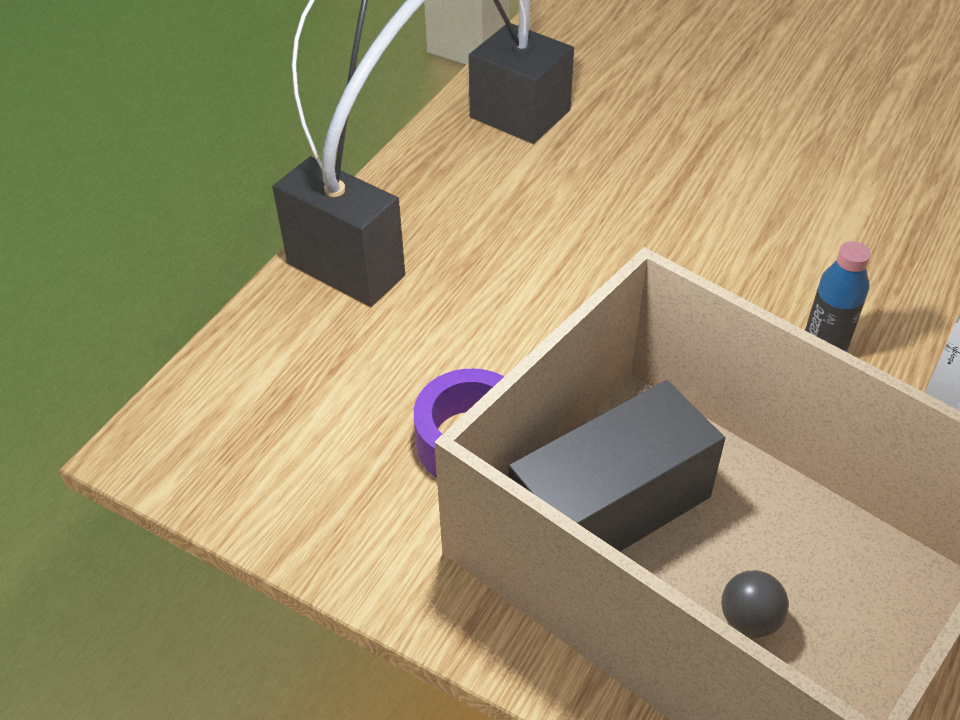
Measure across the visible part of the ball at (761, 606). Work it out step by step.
Real span ≈ 5.5 cm
Endpoints: (724, 588), (785, 618)
Span in the image = √((785 − 724)² + (618 − 588)²) = 68 px
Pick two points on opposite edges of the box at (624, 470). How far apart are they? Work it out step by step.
Real span ≈ 12.0 cm
Endpoints: (596, 418), (656, 529)
Span in the image = √((656 − 596)² + (529 − 418)²) = 126 px
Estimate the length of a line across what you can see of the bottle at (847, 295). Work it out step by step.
Real span ≈ 4.8 cm
Endpoints: (818, 285), (864, 301)
Span in the image = √((864 − 818)² + (301 − 285)²) = 49 px
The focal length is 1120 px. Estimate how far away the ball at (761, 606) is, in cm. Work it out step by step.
Distance = focal length × real span ÷ span in the image = 1120 × 5.5 ÷ 68 = 90.6 cm
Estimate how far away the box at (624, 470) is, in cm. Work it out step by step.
Distance = focal length × real span ÷ span in the image = 1120 × 12.0 ÷ 126 = 106.7 cm
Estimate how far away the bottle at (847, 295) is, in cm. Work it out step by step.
Distance = focal length × real span ÷ span in the image = 1120 × 4.8 ÷ 49 = 109.7 cm
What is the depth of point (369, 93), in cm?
258.6
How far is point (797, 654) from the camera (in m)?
0.962
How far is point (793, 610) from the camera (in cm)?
99.0
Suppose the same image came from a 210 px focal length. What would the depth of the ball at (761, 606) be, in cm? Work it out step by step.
Distance = focal length × real span ÷ span in the image = 210 × 5.5 ÷ 68 = 17.0 cm
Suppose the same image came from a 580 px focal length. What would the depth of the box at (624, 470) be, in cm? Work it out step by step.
Distance = focal length × real span ÷ span in the image = 580 × 12.0 ÷ 126 = 55.2 cm
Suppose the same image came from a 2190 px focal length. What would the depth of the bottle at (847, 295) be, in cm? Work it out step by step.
Distance = focal length × real span ÷ span in the image = 2190 × 4.8 ÷ 49 = 214.5 cm
